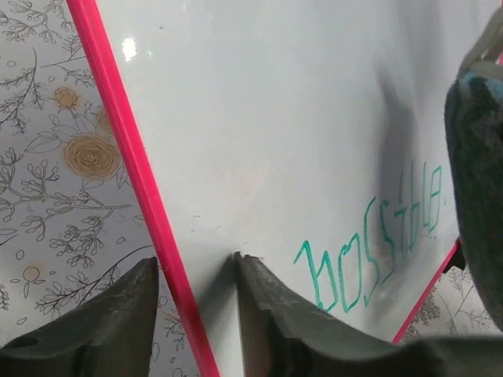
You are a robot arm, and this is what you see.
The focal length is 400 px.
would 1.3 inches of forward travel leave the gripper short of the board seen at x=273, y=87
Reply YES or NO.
YES
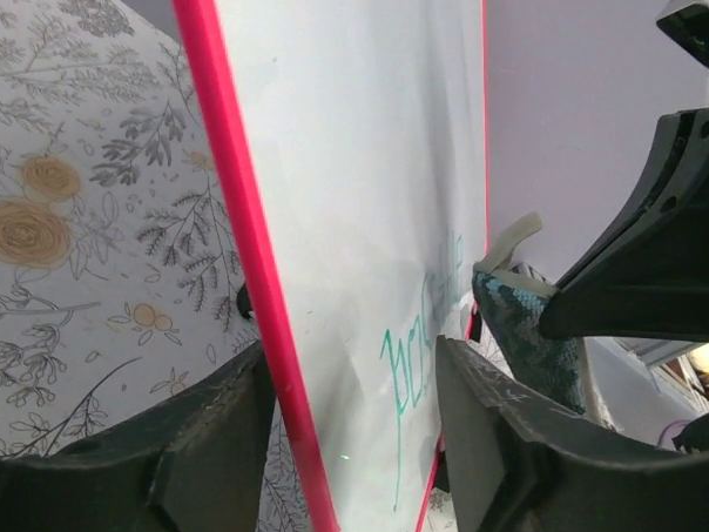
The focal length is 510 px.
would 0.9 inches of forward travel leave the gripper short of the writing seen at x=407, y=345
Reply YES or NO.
YES
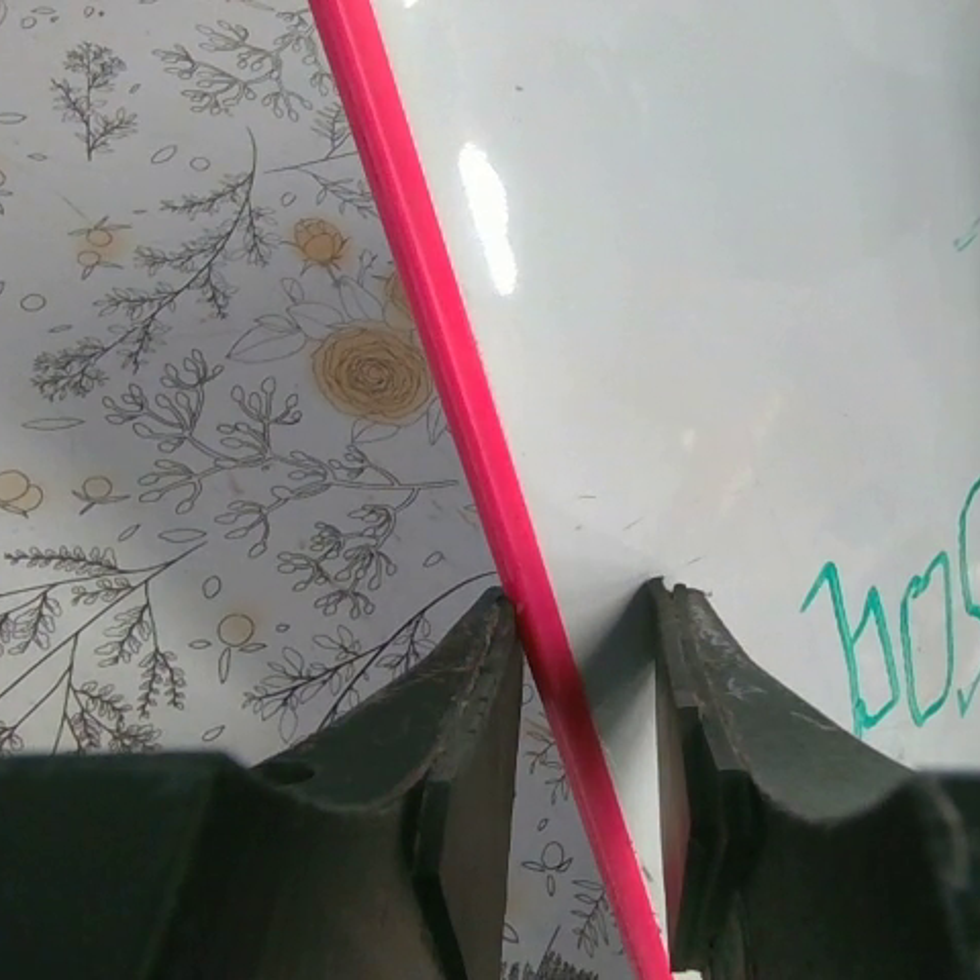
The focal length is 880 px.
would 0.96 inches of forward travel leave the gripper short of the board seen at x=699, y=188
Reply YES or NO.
YES
